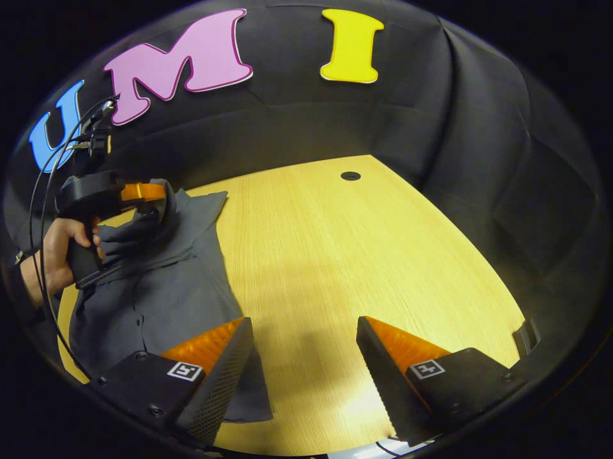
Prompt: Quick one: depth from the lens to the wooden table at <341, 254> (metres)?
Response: 0.337 m

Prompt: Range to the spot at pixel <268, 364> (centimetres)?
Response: 20.4 cm

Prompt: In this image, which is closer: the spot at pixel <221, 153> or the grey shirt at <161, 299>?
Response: the grey shirt at <161, 299>

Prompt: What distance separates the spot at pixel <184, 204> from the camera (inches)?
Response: 19.6 in

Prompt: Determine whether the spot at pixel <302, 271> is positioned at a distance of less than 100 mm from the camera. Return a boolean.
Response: false

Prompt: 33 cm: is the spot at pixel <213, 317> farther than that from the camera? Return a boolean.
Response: false

